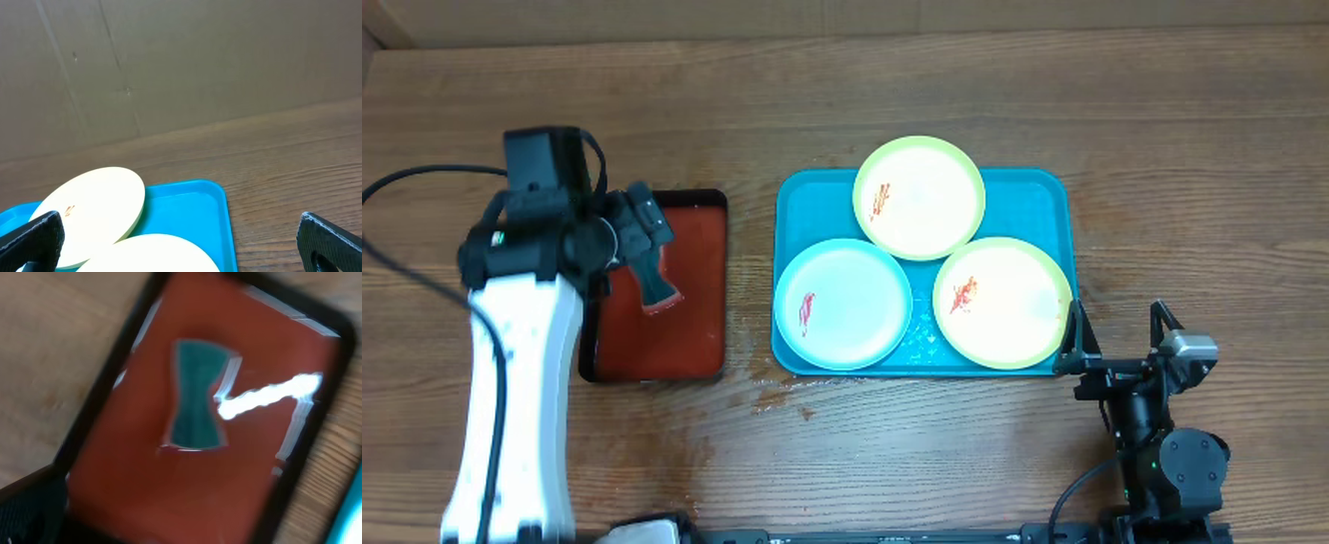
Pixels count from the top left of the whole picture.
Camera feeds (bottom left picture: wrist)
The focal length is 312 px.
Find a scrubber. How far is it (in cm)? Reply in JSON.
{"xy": [195, 393], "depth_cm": 26.3}
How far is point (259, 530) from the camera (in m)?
0.289
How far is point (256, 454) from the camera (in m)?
0.291
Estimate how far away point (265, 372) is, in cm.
29.5
